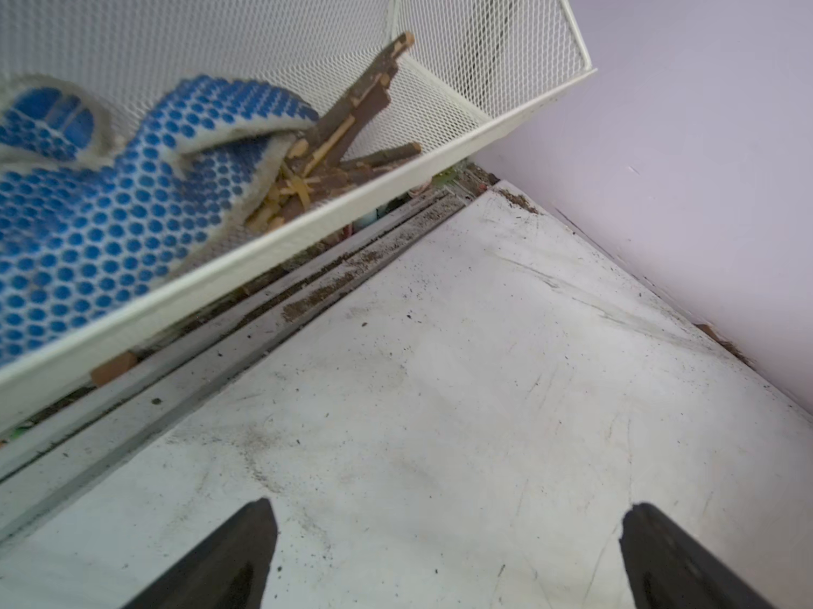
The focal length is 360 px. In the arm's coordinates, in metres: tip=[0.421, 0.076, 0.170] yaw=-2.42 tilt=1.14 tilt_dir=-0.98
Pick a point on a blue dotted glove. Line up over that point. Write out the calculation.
Blue dotted glove: pixel (56, 223)
Spot straight below the gripper: (382, 572)
Offset right in the picture ~ -0.112 m
Offset up in the picture ~ 0.057 m
Picture right, in the arm's axes = (cos(yaw), sin(yaw)) = (cos(-2.42), sin(-2.42)) = (-0.751, -0.661)
Picture up, in the arm's axes = (-sin(yaw), cos(yaw)) = (0.661, -0.751)
Move = offset right * picture right + offset up * picture up = -0.112 * (-0.751, -0.661) + 0.057 * (0.661, -0.751) = (0.122, 0.031) m
New position = tip + move = (0.421, 0.076) + (0.122, 0.031) = (0.543, 0.107) m
Distance to move = sqrt(0.122**2 + 0.031**2) = 0.126 m
Lined up already (within 0.02 m)? 0.126 >= 0.02, so no
